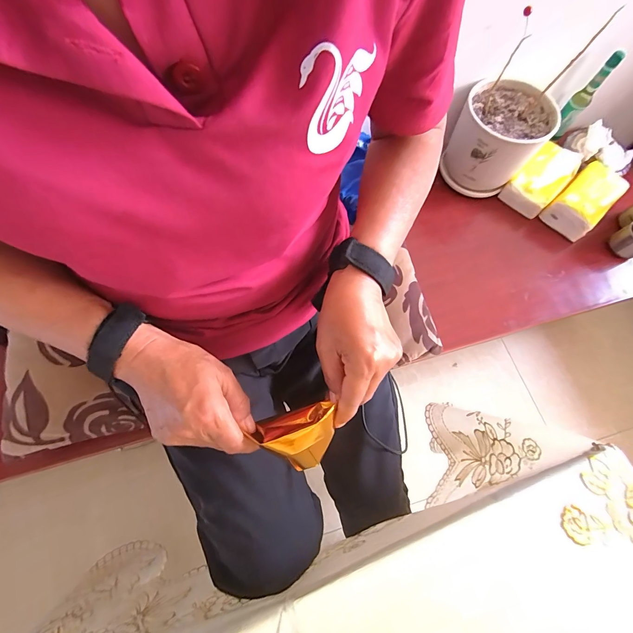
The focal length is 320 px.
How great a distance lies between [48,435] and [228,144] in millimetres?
504

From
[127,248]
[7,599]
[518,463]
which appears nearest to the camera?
[127,248]

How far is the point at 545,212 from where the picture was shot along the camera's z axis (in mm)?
663

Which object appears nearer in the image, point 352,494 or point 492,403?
point 352,494

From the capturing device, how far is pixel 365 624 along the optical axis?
0.28 meters

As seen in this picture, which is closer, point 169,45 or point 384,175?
point 169,45

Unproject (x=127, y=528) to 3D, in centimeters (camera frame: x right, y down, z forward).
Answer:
(-43.4, 48.7, 72.7)

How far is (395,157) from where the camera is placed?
30.2cm

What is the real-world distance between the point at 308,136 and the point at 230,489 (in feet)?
1.07

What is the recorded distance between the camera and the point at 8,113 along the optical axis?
13.5 centimetres

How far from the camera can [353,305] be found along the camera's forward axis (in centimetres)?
26.2

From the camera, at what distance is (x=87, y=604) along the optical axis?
0.45 metres

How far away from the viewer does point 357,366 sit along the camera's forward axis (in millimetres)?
248

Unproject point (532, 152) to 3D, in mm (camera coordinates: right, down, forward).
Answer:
(411, -311, 603)

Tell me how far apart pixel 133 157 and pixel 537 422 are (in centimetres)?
99.2

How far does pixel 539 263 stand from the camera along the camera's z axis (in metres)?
0.67

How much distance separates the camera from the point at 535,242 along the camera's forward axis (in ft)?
2.24

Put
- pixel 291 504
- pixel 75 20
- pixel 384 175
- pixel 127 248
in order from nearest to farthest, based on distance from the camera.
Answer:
pixel 75 20
pixel 127 248
pixel 384 175
pixel 291 504

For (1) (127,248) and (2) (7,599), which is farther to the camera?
(2) (7,599)

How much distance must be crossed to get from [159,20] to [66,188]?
0.284 feet

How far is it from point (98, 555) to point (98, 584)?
266 mm

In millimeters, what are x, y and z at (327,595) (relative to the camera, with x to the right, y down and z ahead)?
(10, 245, 279)

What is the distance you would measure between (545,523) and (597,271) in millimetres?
575
